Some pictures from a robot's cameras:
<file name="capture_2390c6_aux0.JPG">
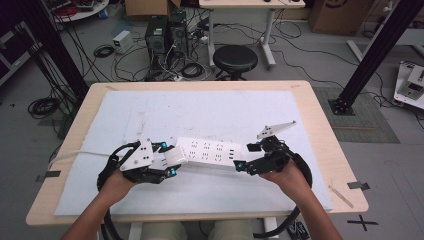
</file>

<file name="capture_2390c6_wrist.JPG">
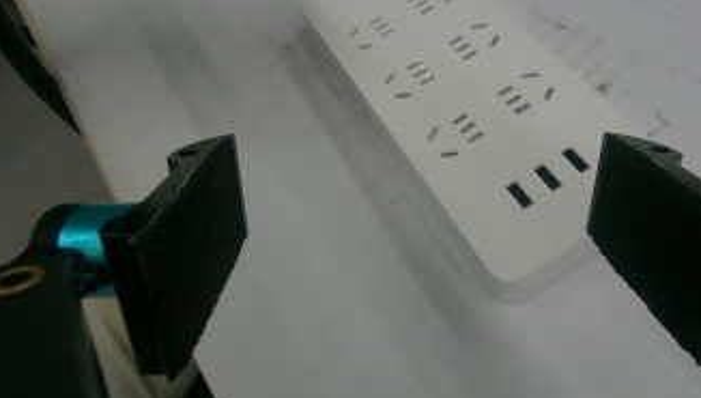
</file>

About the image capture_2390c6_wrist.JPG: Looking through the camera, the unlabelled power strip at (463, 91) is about 0.219 m away.
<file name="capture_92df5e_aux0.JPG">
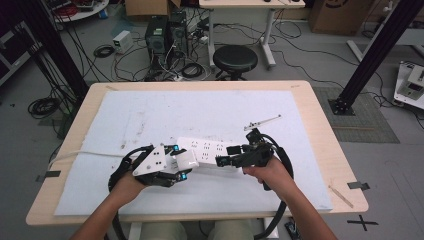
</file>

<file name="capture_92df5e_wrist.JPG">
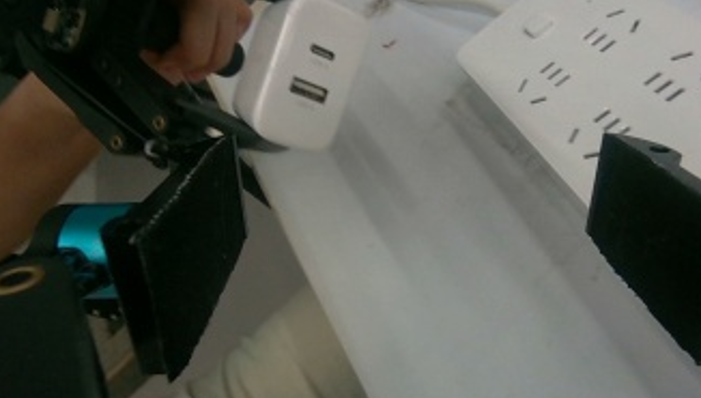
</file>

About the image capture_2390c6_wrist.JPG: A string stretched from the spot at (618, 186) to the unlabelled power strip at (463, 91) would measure 0.132 m.
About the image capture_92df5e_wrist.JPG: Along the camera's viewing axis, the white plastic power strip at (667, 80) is 0.185 m out.
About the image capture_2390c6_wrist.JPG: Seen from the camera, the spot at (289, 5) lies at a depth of 0.329 m.
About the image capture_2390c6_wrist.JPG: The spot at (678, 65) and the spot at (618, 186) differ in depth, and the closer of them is the spot at (618, 186).
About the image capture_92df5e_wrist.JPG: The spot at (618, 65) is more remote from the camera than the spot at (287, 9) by 0.059 m.
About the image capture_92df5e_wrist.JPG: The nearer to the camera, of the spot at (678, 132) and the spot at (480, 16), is the spot at (678, 132).
